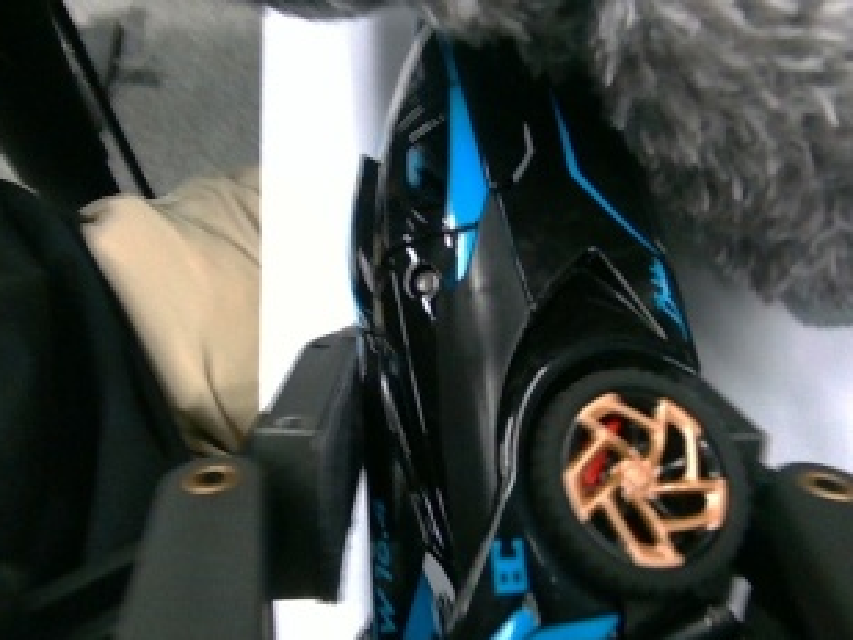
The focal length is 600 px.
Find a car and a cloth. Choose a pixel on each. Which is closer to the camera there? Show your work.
Car: pixel (559, 448), depth ≈ 6.8 cm
Cloth: pixel (175, 241), depth ≈ 26.7 cm
Depths: 6.8 < 26.7
Closer: car
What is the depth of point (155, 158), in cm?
107.0
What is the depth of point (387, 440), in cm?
8.6
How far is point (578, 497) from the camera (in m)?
0.07
